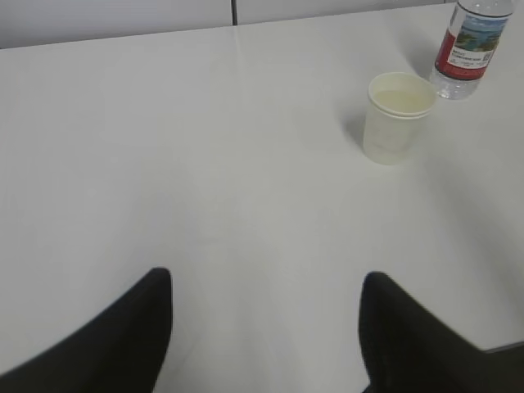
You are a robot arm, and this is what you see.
How much space is there between your fingertips and the cup at column 403, row 98, in cm? Roughly is fine. ~36 centimetres
